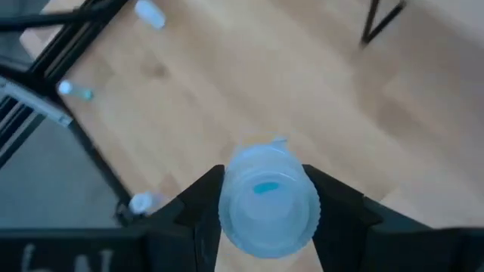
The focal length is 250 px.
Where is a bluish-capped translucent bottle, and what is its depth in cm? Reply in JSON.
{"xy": [266, 198], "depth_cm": 7.9}
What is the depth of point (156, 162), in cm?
49.5
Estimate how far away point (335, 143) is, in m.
0.412
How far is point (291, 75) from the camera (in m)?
0.444
